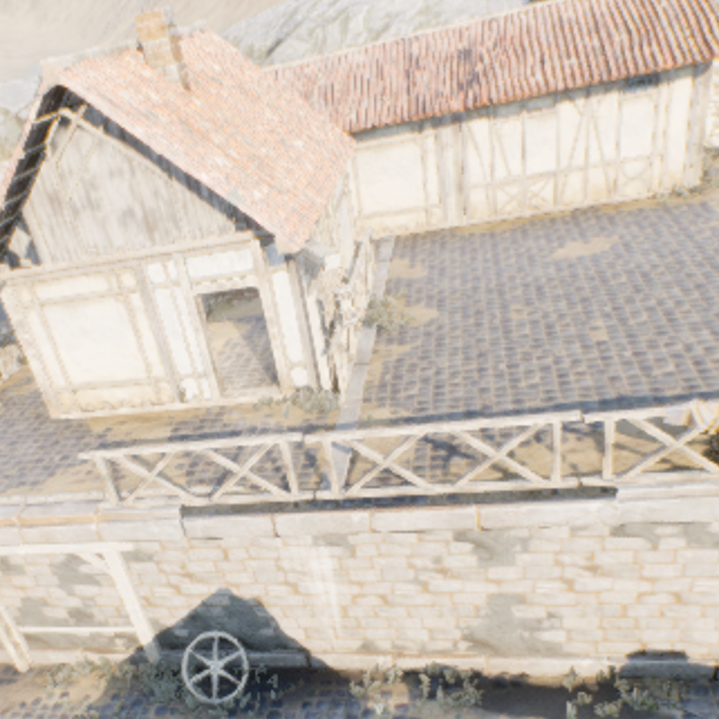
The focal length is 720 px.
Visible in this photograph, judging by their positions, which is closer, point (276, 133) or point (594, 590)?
point (594, 590)

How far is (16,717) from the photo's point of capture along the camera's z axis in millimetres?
11041

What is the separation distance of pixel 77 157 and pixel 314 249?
420cm

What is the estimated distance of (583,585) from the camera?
401 inches

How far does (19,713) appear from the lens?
11129 mm

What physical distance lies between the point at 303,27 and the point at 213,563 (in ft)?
89.9

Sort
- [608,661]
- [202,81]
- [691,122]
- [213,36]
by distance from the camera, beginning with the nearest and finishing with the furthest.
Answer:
[608,661], [202,81], [213,36], [691,122]

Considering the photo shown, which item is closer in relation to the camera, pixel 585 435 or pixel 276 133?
pixel 585 435

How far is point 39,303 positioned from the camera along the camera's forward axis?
13.0 meters

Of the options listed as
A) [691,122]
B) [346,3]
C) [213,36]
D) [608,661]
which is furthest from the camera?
[346,3]

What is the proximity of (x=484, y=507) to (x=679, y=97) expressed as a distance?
13.9 m

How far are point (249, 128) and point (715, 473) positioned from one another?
9.63m

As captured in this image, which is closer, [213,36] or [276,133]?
[276,133]

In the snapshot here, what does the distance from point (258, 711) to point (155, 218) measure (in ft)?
27.1

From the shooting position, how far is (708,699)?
1026 cm

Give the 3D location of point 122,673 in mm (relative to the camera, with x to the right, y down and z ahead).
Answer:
(-4247, 5597, 11641)

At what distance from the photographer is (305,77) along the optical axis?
72.2ft

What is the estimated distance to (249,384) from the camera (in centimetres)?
1425

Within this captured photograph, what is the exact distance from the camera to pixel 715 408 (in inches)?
354

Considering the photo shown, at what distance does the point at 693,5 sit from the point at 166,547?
17940mm

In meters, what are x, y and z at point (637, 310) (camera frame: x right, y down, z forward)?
(5.02, -0.75, 14.57)

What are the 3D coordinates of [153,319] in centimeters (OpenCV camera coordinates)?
(-379, -68, 1295)

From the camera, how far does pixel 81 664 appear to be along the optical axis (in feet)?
39.5
